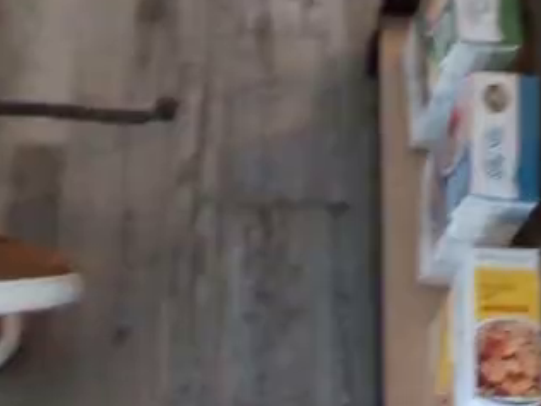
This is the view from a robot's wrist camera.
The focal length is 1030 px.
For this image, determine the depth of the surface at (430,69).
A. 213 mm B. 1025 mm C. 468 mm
B.
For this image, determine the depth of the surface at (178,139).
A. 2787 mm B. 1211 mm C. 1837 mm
B.
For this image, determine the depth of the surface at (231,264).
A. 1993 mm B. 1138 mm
B.
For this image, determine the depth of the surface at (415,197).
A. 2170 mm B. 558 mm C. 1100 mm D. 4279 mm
C.
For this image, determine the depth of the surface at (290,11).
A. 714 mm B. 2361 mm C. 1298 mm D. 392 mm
C.
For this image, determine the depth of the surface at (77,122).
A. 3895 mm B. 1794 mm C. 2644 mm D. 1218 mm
D.
